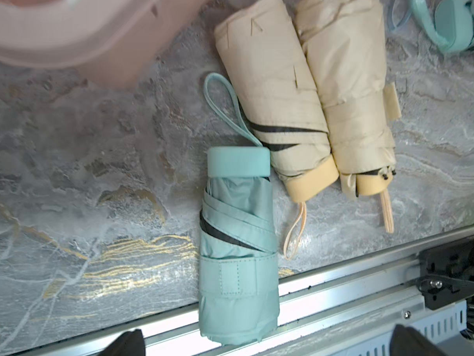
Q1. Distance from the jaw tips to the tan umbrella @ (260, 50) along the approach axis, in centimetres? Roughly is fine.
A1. 16

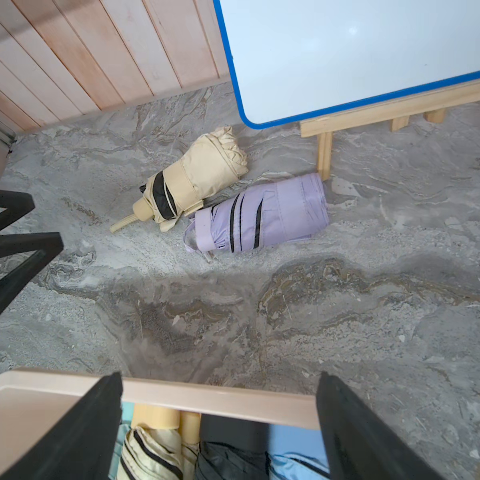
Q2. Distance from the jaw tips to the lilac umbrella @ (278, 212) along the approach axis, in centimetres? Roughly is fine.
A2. 22

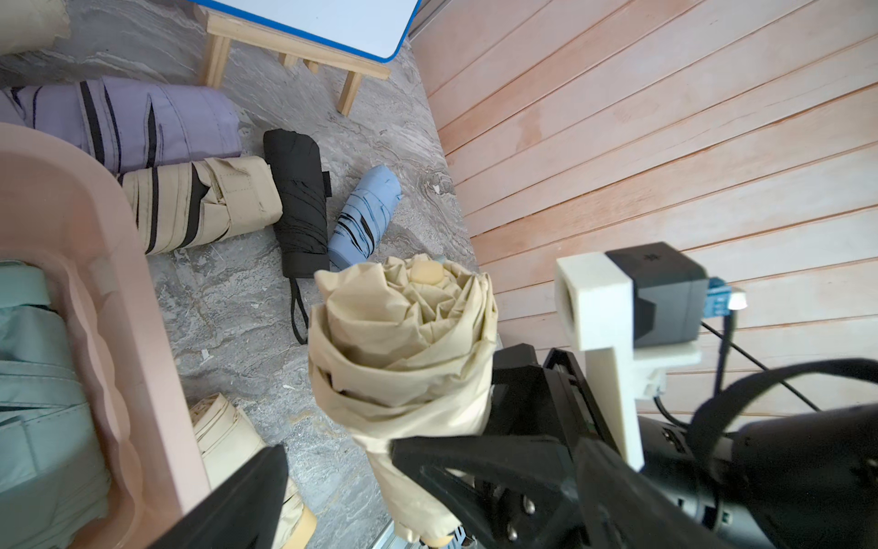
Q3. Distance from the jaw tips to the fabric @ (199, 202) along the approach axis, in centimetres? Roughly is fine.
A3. 19

